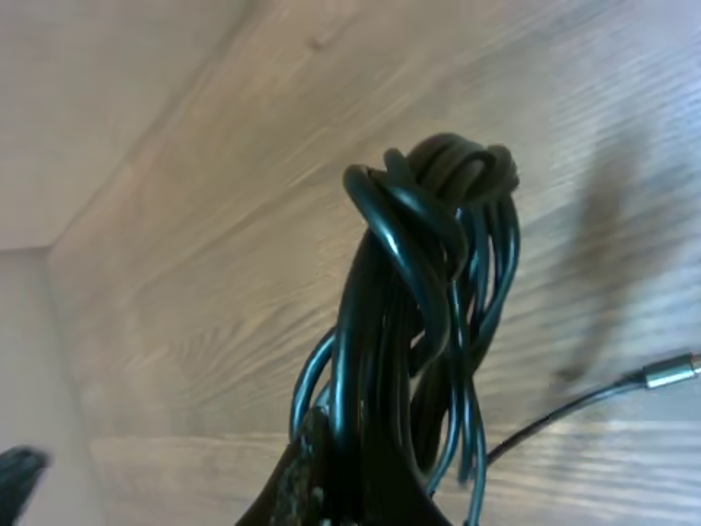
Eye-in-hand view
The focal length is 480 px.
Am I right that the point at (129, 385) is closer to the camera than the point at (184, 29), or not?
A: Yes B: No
B
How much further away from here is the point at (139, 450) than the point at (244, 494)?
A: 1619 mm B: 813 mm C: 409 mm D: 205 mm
D
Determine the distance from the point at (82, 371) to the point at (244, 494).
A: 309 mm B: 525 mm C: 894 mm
B
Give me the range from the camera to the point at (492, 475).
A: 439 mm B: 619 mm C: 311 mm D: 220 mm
C
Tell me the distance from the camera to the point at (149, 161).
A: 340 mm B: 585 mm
B
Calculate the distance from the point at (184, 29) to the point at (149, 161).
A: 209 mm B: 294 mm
A
